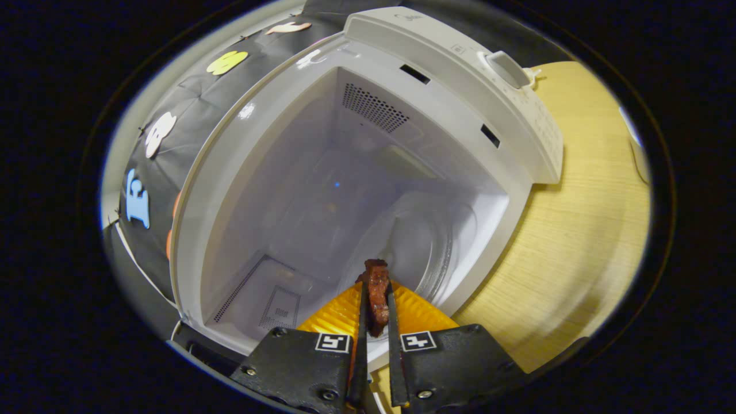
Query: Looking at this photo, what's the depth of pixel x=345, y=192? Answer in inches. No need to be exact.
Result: That's 15 inches.
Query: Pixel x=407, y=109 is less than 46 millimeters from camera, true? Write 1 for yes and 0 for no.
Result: 0
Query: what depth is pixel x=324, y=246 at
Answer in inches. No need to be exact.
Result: Close to 16 inches.
